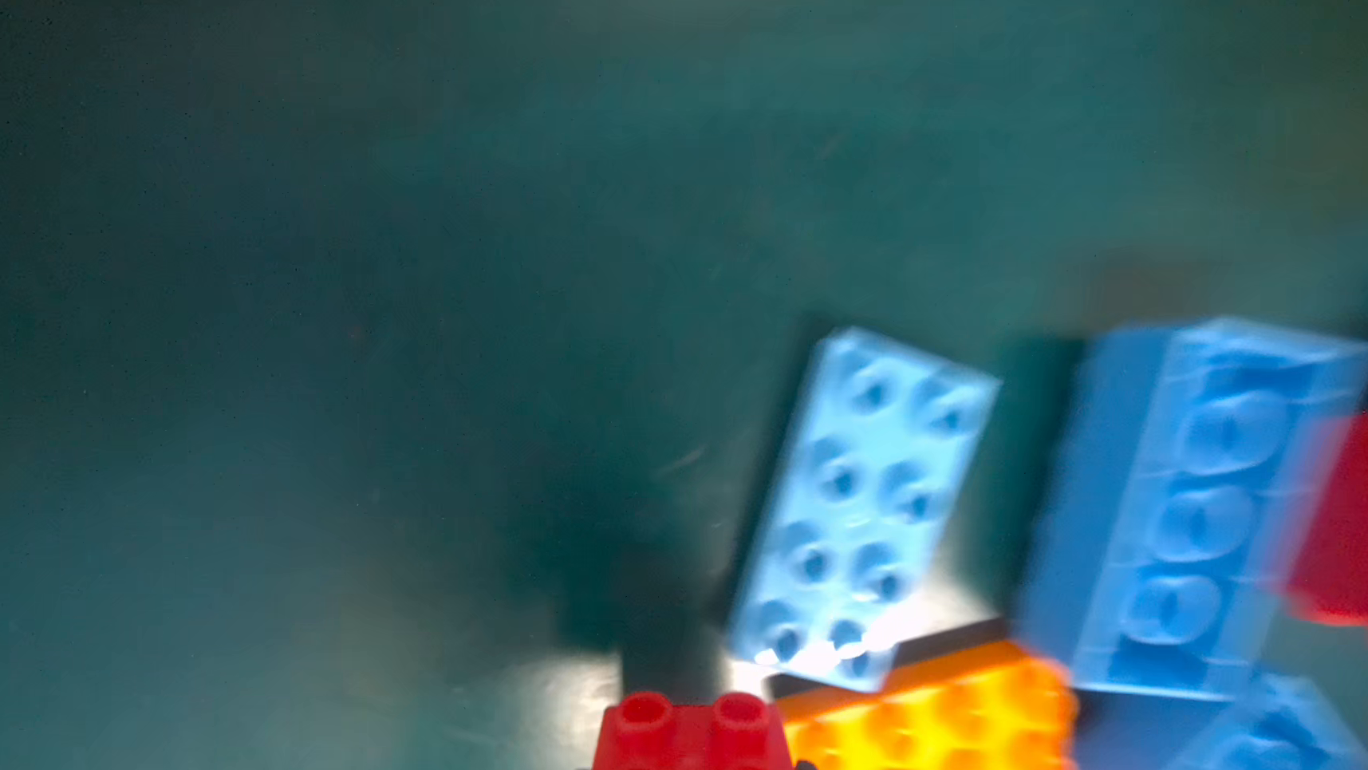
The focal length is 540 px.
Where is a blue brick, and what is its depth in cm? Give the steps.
Location: (887, 425)
Edge pixels: (774, 483), (936, 542)
Size in the image = sqrt((936 - 774)^2 + (542 - 483)^2) = 172 px
Actual size: about 3.5 cm
Distance from the camera = focal length * actual size / size in the image = 540 * 3.5 / 172 = 11.0 cm
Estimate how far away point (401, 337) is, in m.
0.100
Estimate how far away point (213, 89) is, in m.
0.089
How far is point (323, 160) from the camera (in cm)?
9.3
